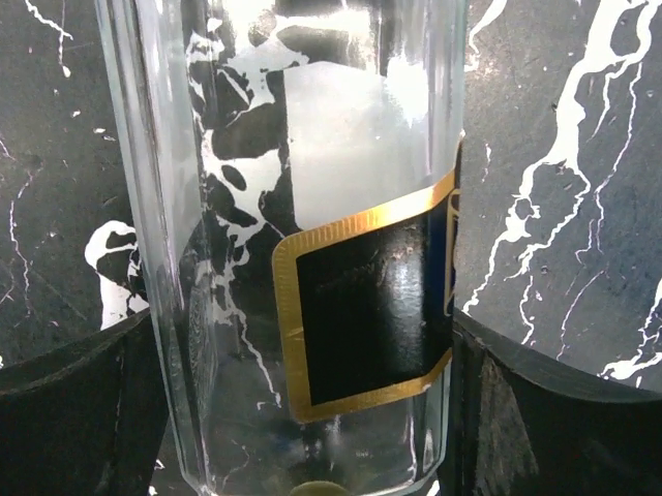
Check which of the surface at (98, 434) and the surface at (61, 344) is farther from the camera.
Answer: The surface at (61, 344).
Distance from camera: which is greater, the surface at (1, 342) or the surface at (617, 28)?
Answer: The surface at (1, 342).
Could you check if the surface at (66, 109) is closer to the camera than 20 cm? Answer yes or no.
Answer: Yes.
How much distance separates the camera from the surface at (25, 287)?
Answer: 15 cm.
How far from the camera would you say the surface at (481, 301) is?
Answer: 16 cm.
